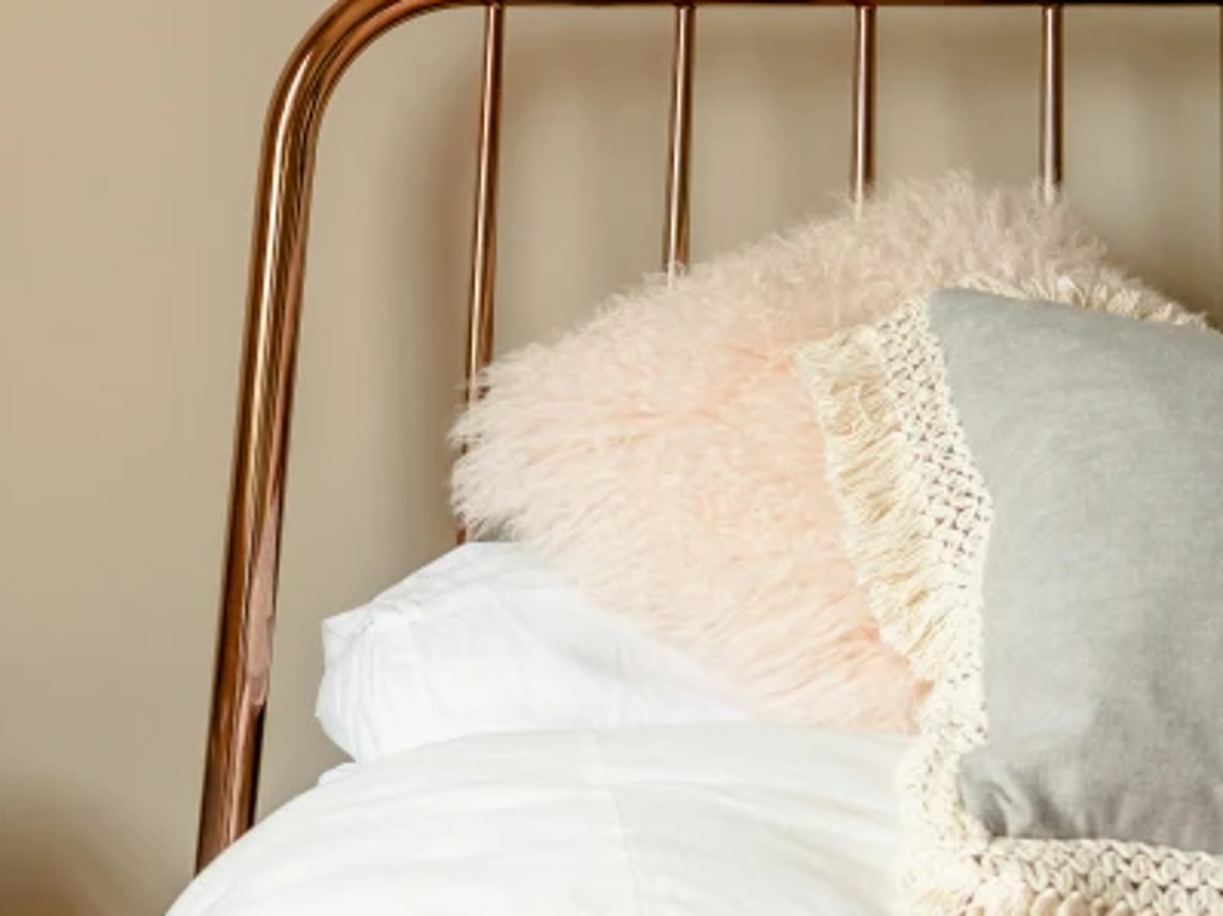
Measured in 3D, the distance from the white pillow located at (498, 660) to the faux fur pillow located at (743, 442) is 19 cm.
